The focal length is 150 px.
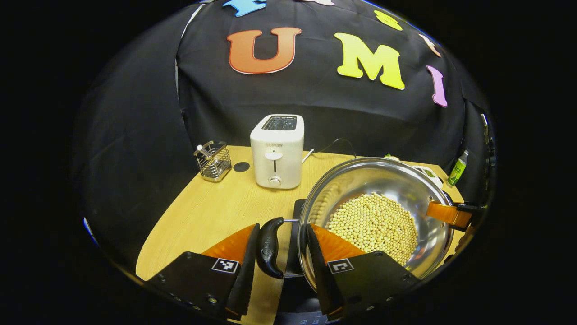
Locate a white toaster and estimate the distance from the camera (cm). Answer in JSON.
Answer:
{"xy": [277, 149], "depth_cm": 29.5}

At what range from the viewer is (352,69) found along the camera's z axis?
427mm

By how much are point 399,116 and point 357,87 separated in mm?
268

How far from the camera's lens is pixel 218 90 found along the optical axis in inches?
18.82

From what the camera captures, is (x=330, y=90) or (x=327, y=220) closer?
(x=327, y=220)

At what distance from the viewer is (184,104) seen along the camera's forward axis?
0.47 m

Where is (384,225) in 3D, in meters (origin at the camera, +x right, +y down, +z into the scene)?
(0.161, 0.114, 0.178)

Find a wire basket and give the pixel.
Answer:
[213,154]

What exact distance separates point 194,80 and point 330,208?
718 millimetres

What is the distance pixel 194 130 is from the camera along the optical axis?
561mm

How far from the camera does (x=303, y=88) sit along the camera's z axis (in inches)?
19.65

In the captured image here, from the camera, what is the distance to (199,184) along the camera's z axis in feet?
1.16

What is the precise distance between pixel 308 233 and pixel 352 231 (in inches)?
4.16

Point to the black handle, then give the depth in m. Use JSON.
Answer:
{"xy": [269, 247], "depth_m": 0.099}

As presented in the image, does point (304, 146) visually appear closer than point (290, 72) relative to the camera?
No

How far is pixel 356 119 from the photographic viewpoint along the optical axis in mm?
549

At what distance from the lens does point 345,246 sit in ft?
0.29

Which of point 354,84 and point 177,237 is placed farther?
point 354,84

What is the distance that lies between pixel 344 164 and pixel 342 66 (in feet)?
1.72

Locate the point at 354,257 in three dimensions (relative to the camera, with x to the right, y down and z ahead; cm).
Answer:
(4.2, 6.7, 6.5)
